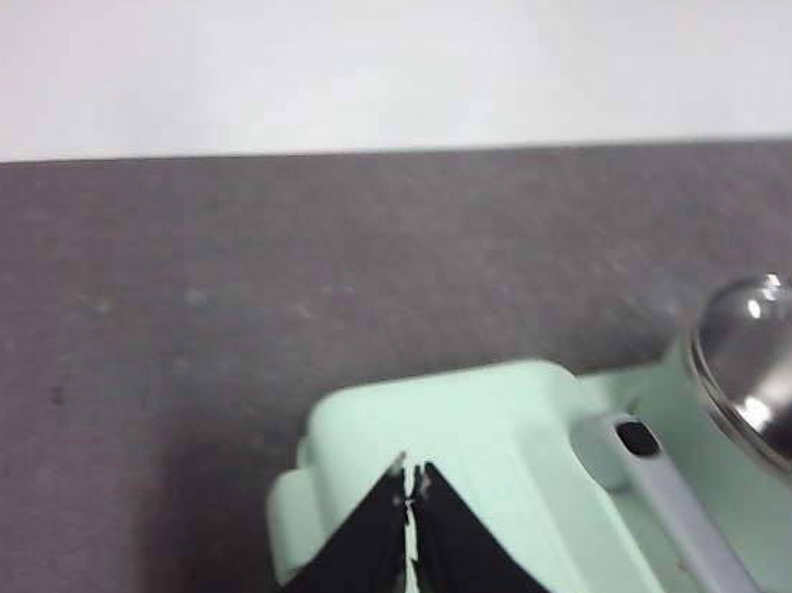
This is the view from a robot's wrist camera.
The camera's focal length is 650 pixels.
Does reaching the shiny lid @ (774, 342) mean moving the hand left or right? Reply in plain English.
Right, judging by the image.
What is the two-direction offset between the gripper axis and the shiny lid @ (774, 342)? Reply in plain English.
The gripper should go 8.2 inches to the right and 2.7 inches down.
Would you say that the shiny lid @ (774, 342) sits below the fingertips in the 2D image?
No.
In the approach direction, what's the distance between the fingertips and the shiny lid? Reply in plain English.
9.7 inches in the pointing direction.
